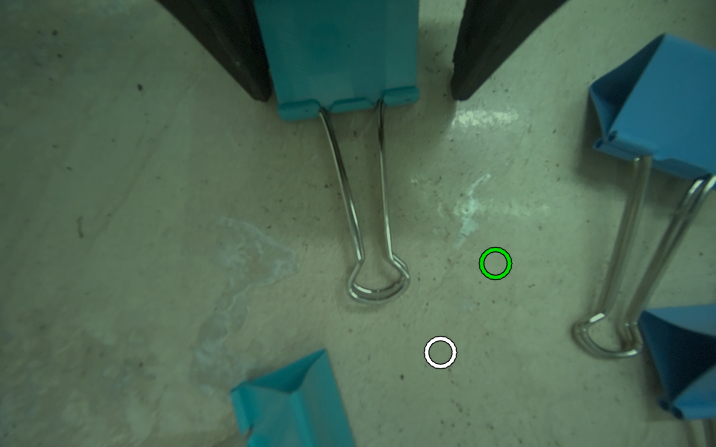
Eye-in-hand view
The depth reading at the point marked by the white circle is 9.1 centimetres.
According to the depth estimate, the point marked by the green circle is 9.4 centimetres from the camera.
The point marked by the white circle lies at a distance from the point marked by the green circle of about 3.7 centimetres.
